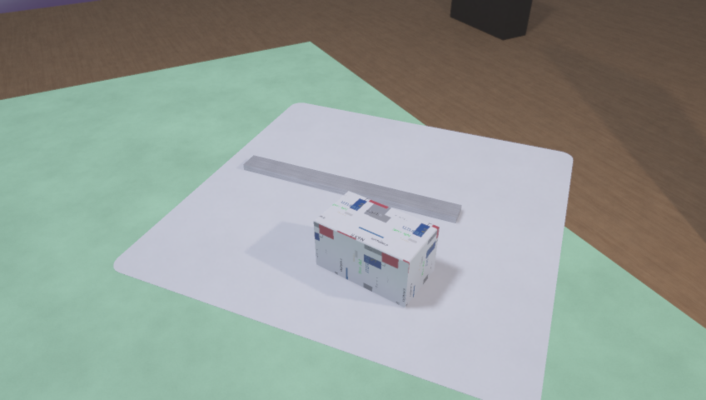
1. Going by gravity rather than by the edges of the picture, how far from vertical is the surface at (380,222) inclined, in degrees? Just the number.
90
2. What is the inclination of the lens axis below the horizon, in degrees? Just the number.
37
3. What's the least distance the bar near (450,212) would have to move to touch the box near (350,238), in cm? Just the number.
5.6
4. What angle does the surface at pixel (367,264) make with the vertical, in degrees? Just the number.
0
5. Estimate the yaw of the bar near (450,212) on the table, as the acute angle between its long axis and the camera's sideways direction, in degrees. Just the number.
23
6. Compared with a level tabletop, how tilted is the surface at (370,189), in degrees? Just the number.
0
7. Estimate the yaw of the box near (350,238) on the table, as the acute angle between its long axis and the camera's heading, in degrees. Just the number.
56
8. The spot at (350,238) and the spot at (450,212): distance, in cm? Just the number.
14.1
